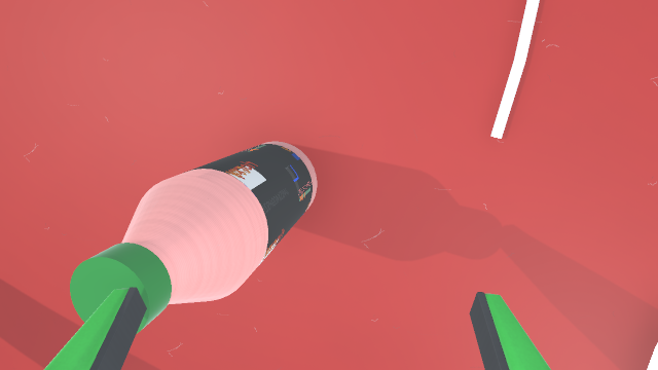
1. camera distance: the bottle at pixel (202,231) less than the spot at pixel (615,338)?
Yes.
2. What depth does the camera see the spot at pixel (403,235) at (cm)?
Approx. 29.8 cm.
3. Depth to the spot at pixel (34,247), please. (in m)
Approx. 0.368 m.
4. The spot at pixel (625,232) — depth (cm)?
Approx. 26.8 cm.
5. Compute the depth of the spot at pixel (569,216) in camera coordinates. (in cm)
Approx. 27.3 cm.
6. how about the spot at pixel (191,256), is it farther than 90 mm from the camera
Yes.
